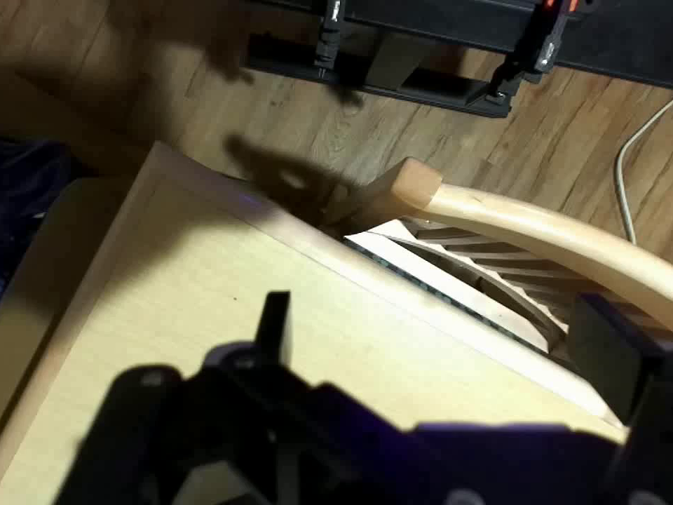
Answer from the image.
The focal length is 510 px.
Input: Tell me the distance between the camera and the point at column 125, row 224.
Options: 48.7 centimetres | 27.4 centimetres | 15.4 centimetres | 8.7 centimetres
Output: 48.7 centimetres
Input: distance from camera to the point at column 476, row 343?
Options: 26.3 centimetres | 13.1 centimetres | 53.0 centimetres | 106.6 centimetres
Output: 53.0 centimetres
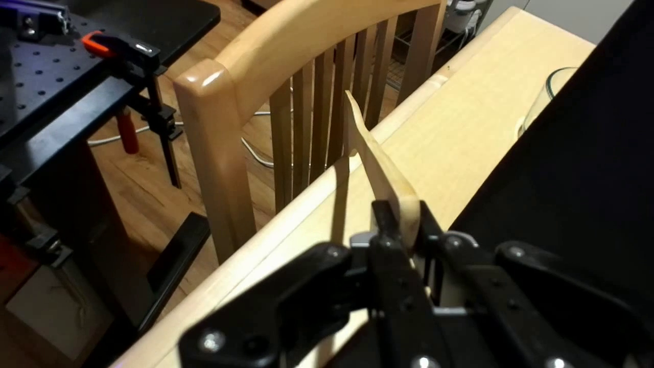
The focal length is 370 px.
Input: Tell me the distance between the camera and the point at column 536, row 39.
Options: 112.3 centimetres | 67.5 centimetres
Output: 67.5 centimetres
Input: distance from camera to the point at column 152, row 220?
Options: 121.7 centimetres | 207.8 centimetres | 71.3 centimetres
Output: 121.7 centimetres
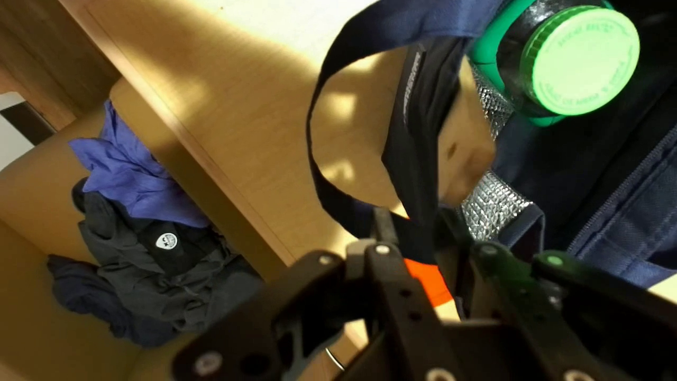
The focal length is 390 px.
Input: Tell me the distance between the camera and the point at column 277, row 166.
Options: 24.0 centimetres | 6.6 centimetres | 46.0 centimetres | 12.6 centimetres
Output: 46.0 centimetres
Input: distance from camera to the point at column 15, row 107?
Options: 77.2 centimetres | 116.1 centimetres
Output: 116.1 centimetres
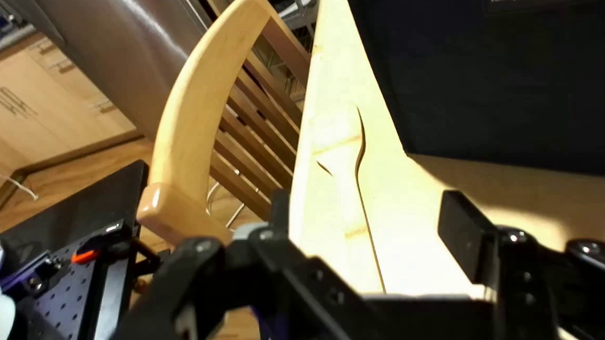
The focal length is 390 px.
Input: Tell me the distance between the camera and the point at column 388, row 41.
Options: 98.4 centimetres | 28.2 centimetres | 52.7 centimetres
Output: 28.2 centimetres
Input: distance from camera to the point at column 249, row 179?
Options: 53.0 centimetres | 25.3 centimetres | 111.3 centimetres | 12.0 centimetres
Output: 53.0 centimetres
